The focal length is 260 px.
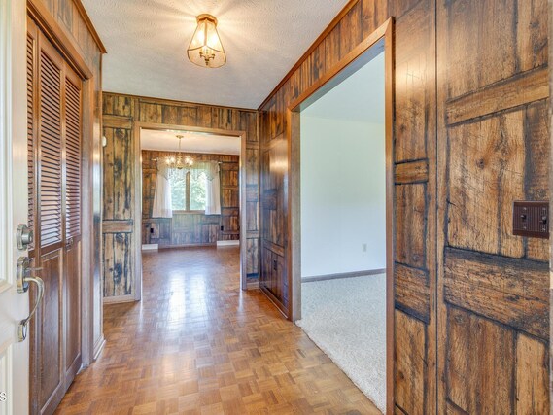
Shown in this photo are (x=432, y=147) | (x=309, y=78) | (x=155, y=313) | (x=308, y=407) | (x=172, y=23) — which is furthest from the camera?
(x=155, y=313)

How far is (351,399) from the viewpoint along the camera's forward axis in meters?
1.62

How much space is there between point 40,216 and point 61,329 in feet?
2.39

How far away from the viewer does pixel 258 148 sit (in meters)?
3.70

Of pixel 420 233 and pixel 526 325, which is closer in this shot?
pixel 526 325

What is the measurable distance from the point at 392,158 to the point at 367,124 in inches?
128

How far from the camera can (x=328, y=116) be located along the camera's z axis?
13.1 feet

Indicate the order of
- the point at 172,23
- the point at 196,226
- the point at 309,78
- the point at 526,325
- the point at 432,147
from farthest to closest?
the point at 196,226 → the point at 309,78 → the point at 172,23 → the point at 432,147 → the point at 526,325

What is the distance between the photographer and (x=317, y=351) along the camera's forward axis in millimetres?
2139

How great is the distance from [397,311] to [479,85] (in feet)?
3.55

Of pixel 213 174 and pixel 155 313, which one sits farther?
pixel 213 174

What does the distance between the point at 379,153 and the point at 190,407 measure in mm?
4209

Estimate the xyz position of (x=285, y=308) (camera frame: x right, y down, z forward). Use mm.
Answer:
(87, 1075, 2771)

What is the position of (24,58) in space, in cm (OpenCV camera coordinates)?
(-92, -54, 91)

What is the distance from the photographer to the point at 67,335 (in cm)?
160

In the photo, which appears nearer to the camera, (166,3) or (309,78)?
(166,3)

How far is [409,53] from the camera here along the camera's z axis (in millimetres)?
1290

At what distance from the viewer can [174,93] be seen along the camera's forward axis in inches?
121

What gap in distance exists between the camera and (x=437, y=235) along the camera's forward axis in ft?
3.80

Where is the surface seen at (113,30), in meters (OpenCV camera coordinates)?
(-1.24, -1.34, 1.92)

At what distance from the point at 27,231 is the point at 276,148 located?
96.5 inches

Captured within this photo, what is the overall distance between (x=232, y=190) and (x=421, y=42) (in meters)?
6.45

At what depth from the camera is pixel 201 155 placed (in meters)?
7.09
